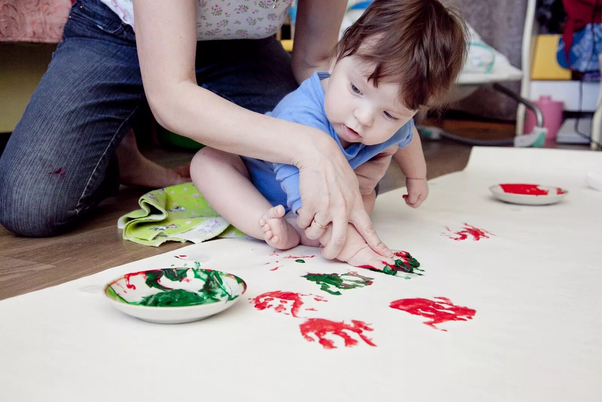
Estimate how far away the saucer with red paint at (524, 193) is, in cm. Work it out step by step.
Edges: (489, 189), (567, 193)
Actual size ~ 20.0 cm
Apparent size = sqrt((567 - 489)**2 + (193 - 189)**2) = 78 px
Focal length ~ 560 px
Depth = focal length * actual size / apparent size = 560 * 20.0 / 78 = 143.6 cm
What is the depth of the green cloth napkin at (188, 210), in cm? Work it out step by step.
Edges: (122, 238), (228, 223)
Actual size ~ 21.3 cm
Apparent size = sqrt((228 - 122)**2 + (238 - 223)**2) = 107 px
Depth = focal length * actual size / apparent size = 560 * 21.3 / 107 = 111.5 cm
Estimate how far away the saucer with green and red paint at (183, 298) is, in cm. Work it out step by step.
Edges: (104, 291), (245, 291)
Actual size ~ 17.8 cm
Apparent size = 245 - 104 = 141 px
Depth = focal length * actual size / apparent size = 560 * 17.8 / 141 = 70.7 cm
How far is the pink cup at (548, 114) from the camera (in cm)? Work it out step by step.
Edges: (558, 100), (547, 140)
Actual size ~ 23.4 cm
Apparent size = sqrt((558 - 547)**2 + (140 - 100)**2) = 41 px
Depth = focal length * actual size / apparent size = 560 * 23.4 / 41 = 319.6 cm
